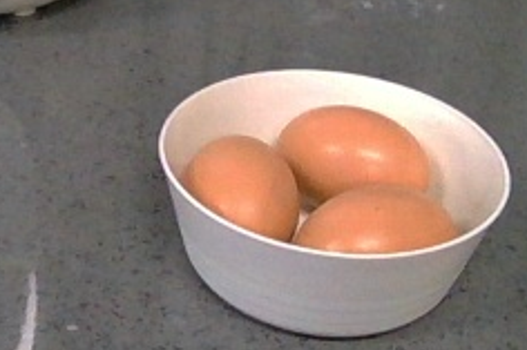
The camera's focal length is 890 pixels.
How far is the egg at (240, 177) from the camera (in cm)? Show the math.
Actual size ≈ 4.0 cm
Opposite edges: (195, 155), (299, 207)
Size in pixels = √((299 − 195)² + (207 − 155)²) = 116 px
Depth = focal length × actual size / size in pixels = 890 × 4.0 / 116 = 30.7 cm
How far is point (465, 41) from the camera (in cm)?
50.0
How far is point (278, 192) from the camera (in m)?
0.298
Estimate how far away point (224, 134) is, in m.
0.340
